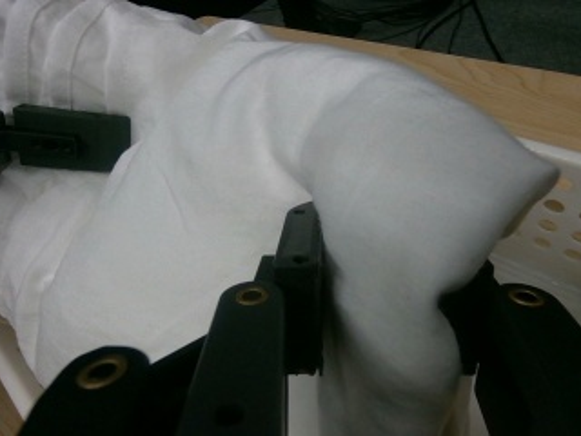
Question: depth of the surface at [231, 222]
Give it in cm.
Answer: 11.9 centimetres

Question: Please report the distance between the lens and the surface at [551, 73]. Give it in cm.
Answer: 27.9 centimetres

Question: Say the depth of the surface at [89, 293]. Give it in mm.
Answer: 136 millimetres

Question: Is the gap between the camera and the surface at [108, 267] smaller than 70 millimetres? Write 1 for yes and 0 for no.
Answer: 0

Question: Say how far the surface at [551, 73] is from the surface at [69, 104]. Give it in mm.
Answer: 313 millimetres

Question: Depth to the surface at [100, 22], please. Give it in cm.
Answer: 16.5 centimetres

